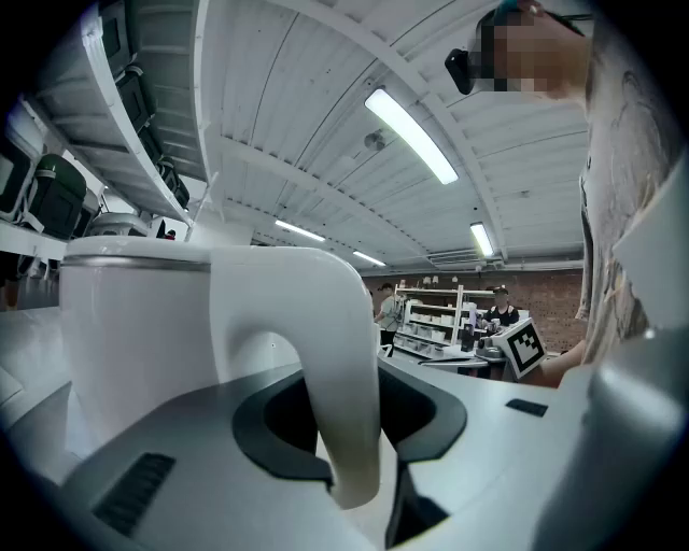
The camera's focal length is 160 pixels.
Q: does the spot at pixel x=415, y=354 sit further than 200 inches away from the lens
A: no
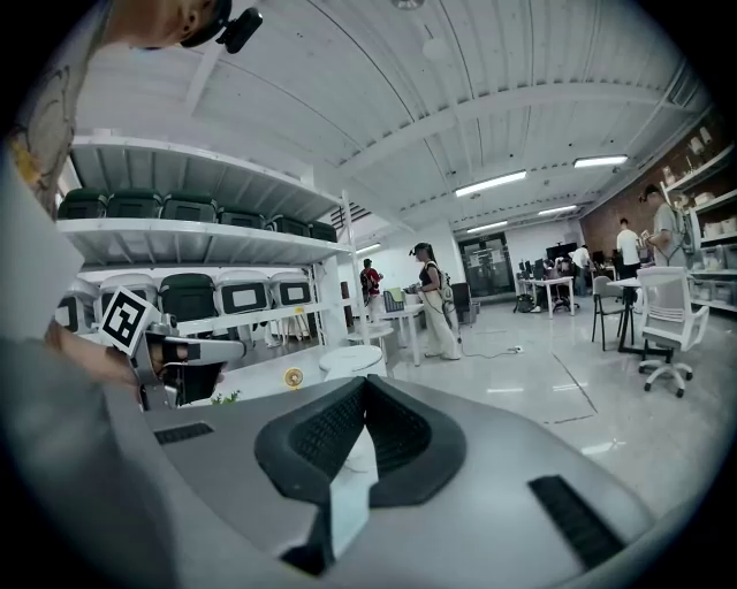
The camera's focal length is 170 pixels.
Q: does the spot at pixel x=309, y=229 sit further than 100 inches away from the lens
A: no
